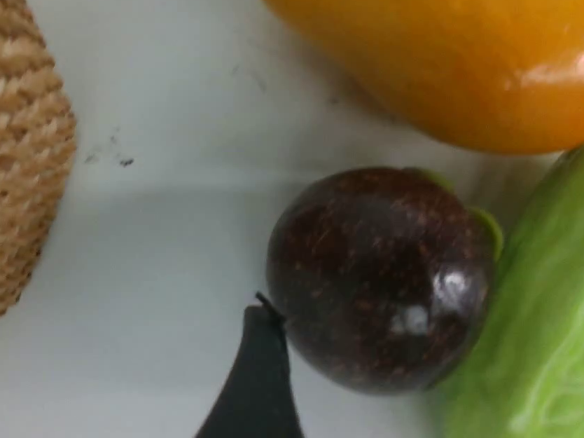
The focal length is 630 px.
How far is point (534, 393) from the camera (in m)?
0.176
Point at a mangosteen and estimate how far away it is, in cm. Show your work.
Pixel: (381, 247)
Opposite edges: (267, 257), (488, 300)
Size in the image = sqrt((488 - 267)^2 + (300 - 257)^2) = 225 px
Real size: about 5.9 cm
Depth = focal length * real size / size in the image = 630 * 5.9 / 225 = 16.5 cm
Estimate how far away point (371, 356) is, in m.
0.164
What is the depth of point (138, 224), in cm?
22.0
